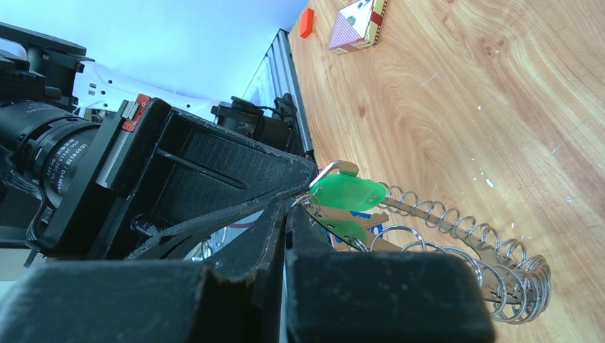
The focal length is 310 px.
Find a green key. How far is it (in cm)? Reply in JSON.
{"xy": [345, 192], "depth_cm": 15.8}
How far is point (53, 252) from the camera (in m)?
0.138
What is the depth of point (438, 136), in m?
0.309
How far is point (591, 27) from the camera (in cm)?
21.8
